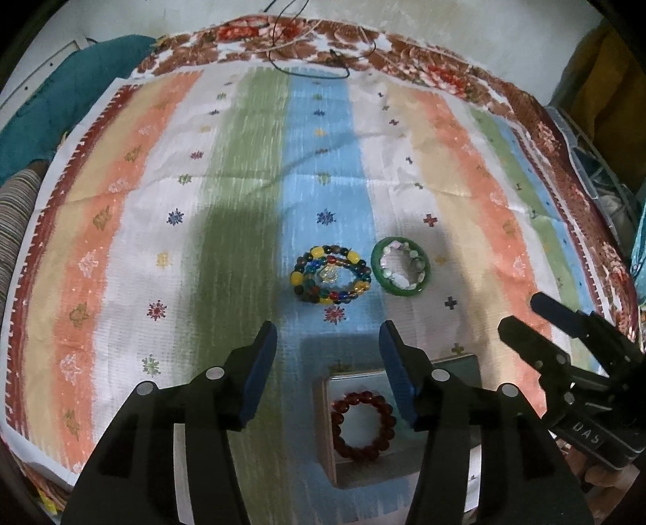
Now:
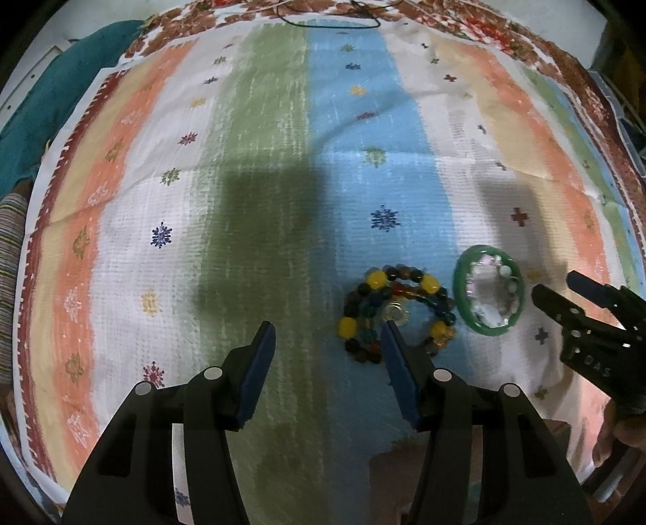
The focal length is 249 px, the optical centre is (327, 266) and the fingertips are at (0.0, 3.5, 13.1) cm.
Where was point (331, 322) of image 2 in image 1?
[286, 274]
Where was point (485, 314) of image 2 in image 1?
[395, 279]
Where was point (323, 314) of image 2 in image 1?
[281, 269]
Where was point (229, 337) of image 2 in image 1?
[219, 280]
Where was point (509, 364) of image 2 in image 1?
[421, 319]
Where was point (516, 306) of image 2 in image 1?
[422, 277]
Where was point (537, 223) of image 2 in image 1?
[447, 225]
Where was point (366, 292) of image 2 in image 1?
[310, 258]
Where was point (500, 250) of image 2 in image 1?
[409, 240]
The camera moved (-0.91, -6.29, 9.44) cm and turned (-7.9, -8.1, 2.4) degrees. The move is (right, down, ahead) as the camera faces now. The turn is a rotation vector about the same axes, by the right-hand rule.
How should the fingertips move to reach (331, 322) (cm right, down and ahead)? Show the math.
Same point in image 1: (286, 274)
Lens distortion: small
With the camera's turn undone = (286, 274) rotated by (7.9, 8.1, -2.4) degrees = (321, 241)
Disparity in y = 241 − 322 = -81 px
Pixels from centre = 241 − 266 = -25 px
Depth = (focal length × move down − pixels from centre × move ahead) ÷ disparity = (249 × (-6.29) − (-25) × 9.44) ÷ (-81) = (-1566.21 − (-236)) ÷ (-81) = -1330.21 ÷ (-81) = 16.4 cm
Right of the camera = (x − centre x) × depth ÷ focal length = (331 − 327) × 16.4 ÷ 249 = 0.3 cm
Down from the camera = (y − centre y) × depth ÷ focal length = (322 − 266) × 16.4 ÷ 249 = 3.7 cm
Offset = (right, down, depth) − fingertips = (0.3, 3.7, 16.4) − (0.0, 3.5, 13.1) = (0.3, 0.2, 3.3) cm
Would the fingertips close on that exact spot? no
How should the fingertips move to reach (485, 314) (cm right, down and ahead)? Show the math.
Same point in image 1: (395, 279)
Lens distortion: too large to triangulate
Depth by eye ≈ 16.3 cm
Right of the camera ≈ 12.3 cm
Down from the camera ≈ 3.8 cm
Offset = (right, down, depth) − fingertips = (12.3, 3.8, 16.3) − (0.0, 3.5, 13.1) = (12.3, 0.3, 3.2) cm
Would the fingertips close on that exact spot? no
